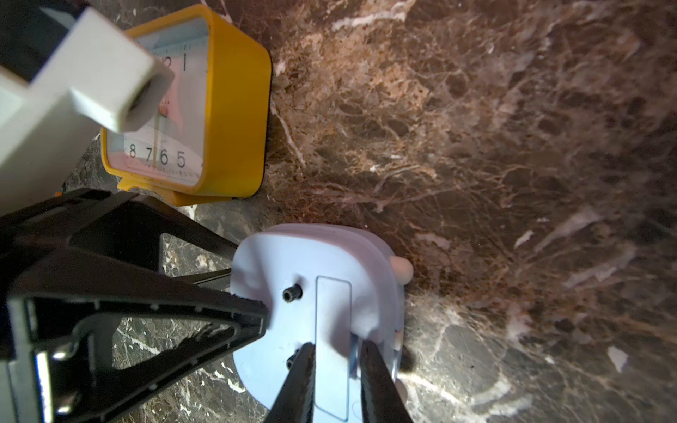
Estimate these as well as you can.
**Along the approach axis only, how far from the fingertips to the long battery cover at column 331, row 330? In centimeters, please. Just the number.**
0.8

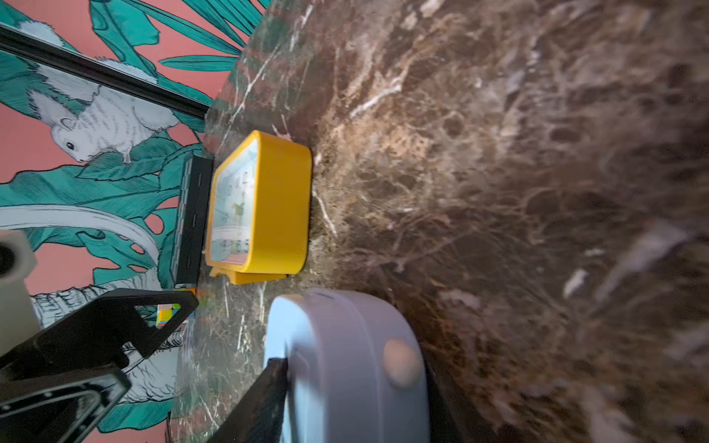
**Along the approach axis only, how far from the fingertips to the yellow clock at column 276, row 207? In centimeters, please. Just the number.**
9.9

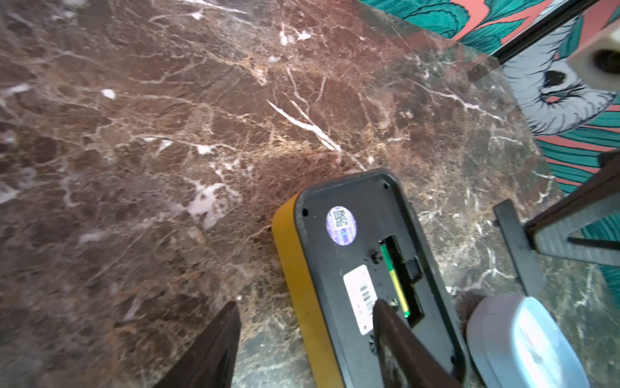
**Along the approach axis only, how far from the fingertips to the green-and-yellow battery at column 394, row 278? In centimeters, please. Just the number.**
4.4

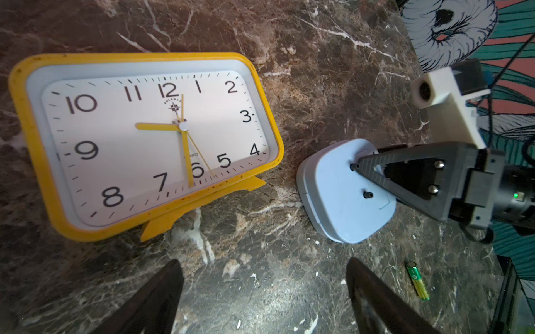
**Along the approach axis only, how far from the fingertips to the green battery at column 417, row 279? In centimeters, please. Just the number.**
10.6

